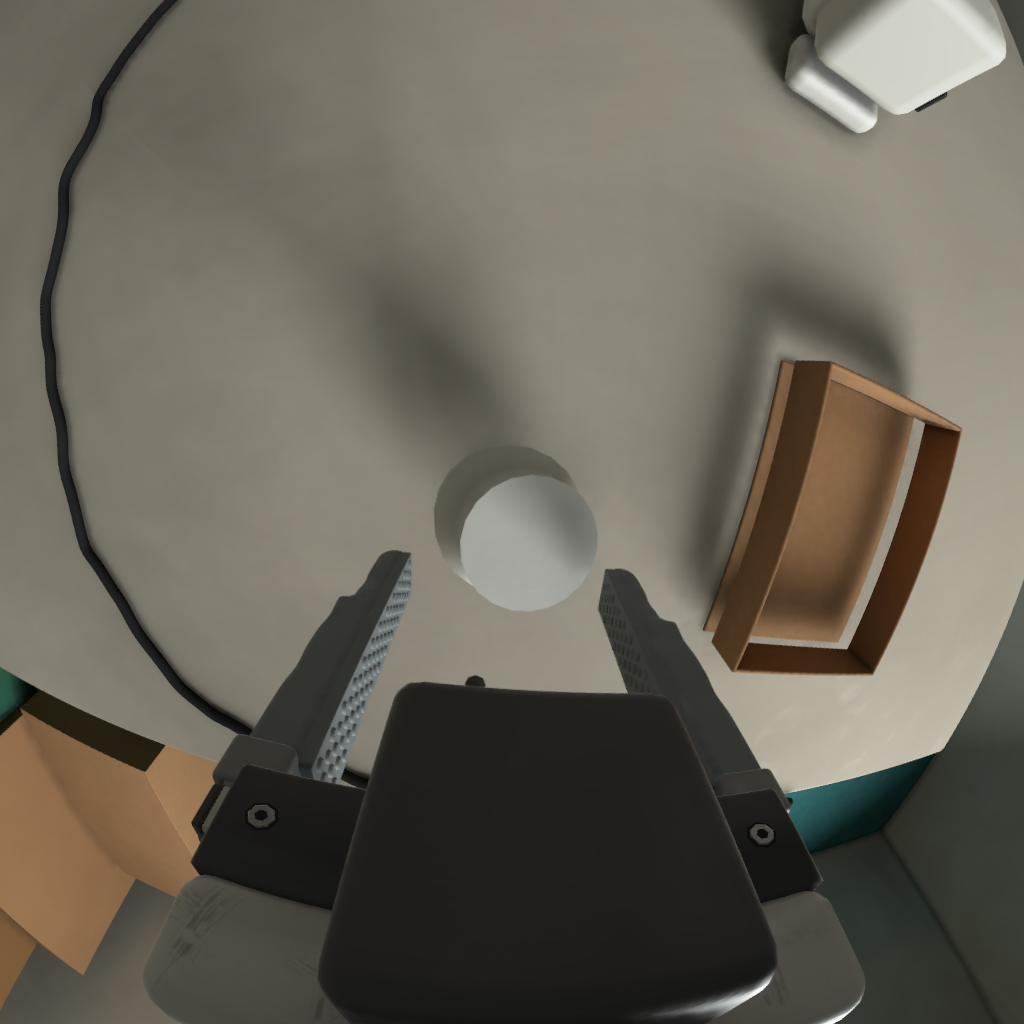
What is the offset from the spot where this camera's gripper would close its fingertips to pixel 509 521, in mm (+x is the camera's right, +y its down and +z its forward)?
(1, -22, 1)

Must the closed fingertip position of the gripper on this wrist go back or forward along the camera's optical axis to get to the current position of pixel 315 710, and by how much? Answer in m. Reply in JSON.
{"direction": "back", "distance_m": 0.087}

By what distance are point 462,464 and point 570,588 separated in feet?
0.230

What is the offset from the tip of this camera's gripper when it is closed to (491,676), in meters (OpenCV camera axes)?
(-0.012, 0.083, 0.131)

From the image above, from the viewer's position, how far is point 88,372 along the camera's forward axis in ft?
0.761

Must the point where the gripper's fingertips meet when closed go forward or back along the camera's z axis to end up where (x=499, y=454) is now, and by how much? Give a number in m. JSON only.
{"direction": "forward", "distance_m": 0.031}

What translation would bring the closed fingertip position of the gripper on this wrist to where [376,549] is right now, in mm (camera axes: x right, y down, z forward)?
(-79, -3, 104)

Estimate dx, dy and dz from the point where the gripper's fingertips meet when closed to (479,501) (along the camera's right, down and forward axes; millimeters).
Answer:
(-10, -29, -2)

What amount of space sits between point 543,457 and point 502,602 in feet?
0.220

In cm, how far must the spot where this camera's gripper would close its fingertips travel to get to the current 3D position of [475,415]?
11.4

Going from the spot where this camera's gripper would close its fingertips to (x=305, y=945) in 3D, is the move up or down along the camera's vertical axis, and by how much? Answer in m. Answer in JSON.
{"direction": "down", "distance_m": 0.019}

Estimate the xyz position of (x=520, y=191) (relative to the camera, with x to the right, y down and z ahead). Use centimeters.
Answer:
(0.5, -17.3, 21.4)

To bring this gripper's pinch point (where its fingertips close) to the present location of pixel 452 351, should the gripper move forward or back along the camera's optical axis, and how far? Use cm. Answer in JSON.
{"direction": "forward", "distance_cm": 7.3}

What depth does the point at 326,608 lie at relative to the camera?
28.3cm

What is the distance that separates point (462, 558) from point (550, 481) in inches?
1.65

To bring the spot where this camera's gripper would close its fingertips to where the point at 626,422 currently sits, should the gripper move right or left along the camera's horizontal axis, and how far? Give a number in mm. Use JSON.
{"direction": "right", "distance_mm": 65}

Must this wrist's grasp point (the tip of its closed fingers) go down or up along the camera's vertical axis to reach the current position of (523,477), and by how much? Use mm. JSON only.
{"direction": "up", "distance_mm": 37}

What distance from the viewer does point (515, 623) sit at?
0.286 meters

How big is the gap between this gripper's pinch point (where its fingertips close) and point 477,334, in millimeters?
139

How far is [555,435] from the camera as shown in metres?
0.253
